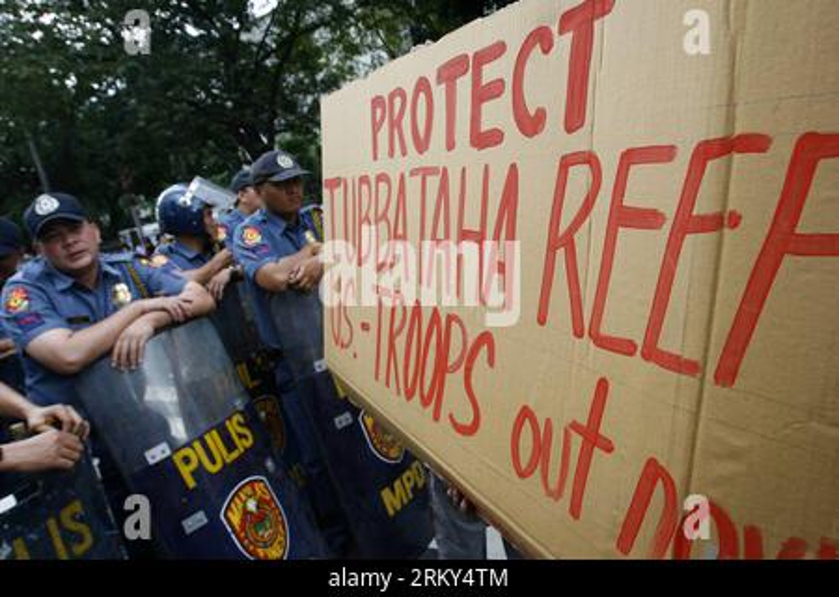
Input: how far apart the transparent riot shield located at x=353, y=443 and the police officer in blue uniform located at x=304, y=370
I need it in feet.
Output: approx. 0.8 feet
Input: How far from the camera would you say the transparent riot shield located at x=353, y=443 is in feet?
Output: approx. 7.1 feet
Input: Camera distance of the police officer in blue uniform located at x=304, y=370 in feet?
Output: approx. 7.1 feet
